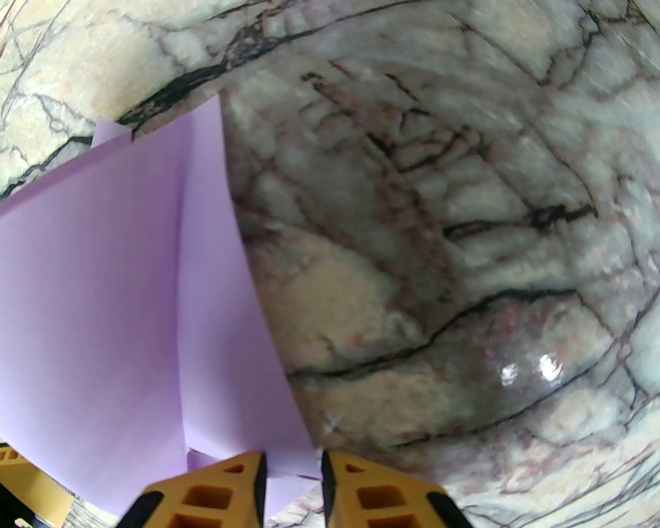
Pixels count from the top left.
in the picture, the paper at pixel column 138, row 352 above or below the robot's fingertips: above
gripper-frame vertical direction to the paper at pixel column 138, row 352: up
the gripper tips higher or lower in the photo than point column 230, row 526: higher
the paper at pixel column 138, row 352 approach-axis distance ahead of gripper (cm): 1.2
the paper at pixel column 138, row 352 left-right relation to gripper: left
